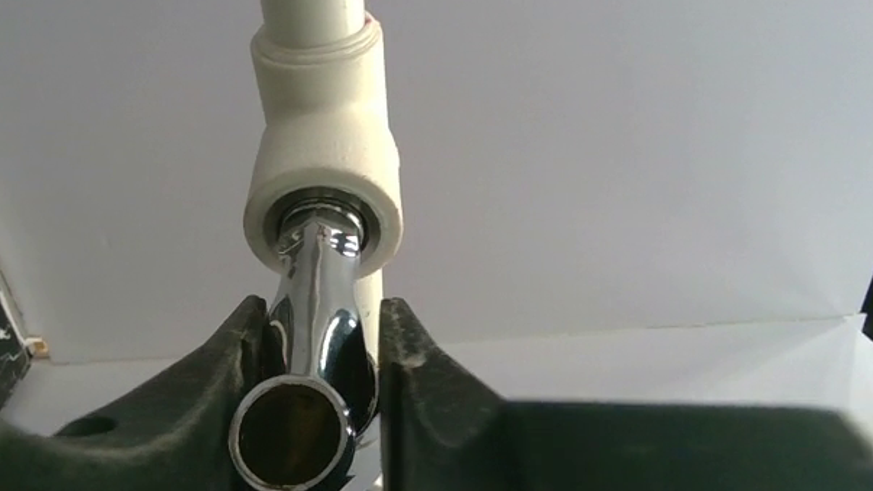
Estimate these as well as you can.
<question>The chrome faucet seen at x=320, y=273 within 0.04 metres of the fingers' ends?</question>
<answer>yes</answer>
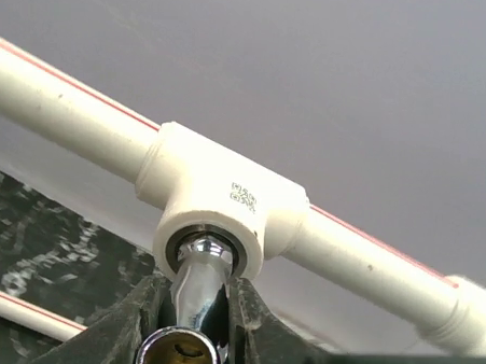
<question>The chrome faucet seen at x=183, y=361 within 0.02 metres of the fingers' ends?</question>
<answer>no</answer>
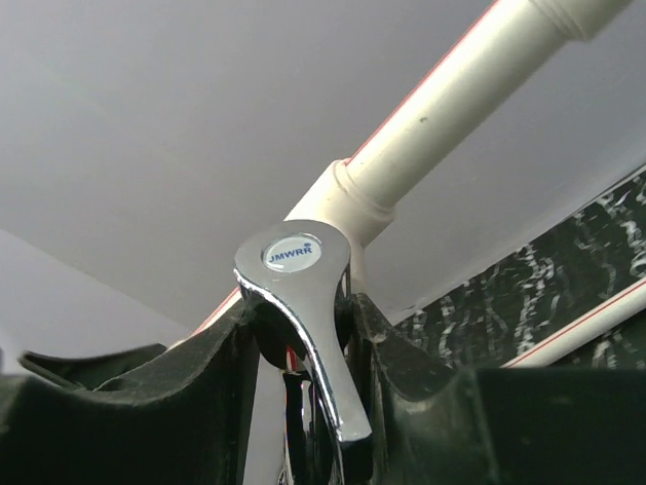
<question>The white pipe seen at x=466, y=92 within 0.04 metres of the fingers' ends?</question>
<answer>no</answer>
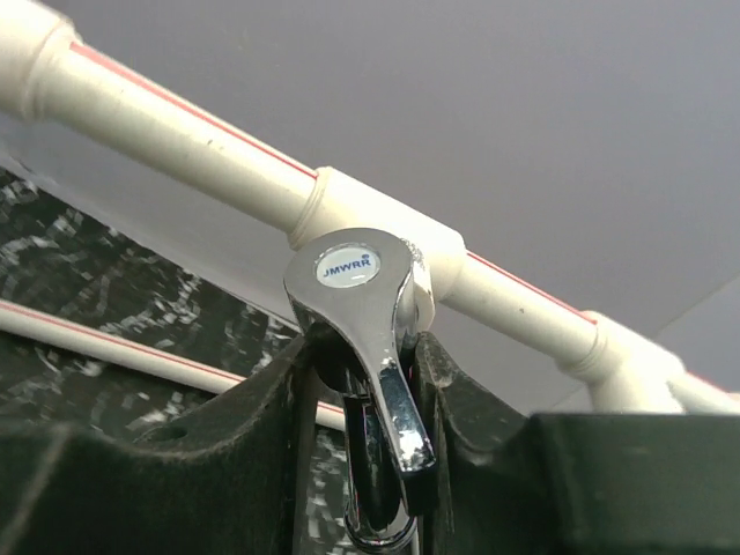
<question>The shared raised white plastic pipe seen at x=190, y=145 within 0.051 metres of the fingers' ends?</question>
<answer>no</answer>
